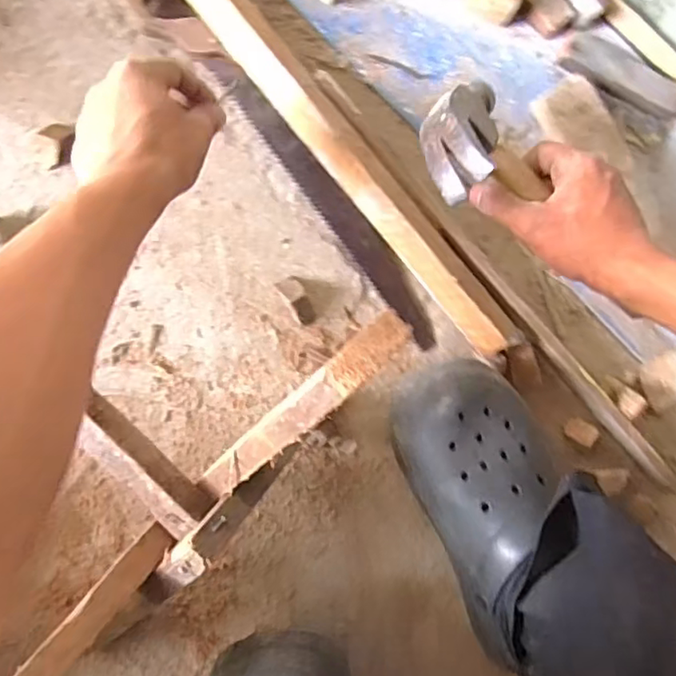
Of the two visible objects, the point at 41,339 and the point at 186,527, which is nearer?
the point at 41,339

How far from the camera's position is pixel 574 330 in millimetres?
568

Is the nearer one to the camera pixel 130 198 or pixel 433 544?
pixel 130 198

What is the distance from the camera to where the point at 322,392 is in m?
0.351

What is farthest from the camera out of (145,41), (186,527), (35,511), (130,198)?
(145,41)

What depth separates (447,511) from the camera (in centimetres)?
47.8

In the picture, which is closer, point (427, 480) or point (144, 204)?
point (144, 204)

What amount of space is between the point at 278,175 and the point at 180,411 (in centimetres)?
22.4

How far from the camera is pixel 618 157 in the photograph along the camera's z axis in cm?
53.7

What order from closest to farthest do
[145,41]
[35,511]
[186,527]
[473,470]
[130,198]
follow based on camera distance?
1. [35,511]
2. [130,198]
3. [186,527]
4. [473,470]
5. [145,41]

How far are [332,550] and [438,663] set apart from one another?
136 mm

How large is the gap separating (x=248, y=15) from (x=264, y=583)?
477 millimetres

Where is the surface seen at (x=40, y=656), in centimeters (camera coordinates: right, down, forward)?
(-16.0, 17.0, 33.5)

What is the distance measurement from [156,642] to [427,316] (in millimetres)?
352

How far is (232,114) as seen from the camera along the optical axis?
0.528 metres

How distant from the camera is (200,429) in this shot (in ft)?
1.689

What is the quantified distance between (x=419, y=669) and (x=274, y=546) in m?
0.168

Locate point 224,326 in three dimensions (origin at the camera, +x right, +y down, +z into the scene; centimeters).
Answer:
(-9.8, -1.0, 52.2)

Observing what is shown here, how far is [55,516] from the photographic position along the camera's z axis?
0.490 meters

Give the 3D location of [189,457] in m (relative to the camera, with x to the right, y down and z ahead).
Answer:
(-0.124, 0.100, 0.513)

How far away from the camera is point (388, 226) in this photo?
0.511 meters

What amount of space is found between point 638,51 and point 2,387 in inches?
24.55

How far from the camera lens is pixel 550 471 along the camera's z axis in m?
0.487
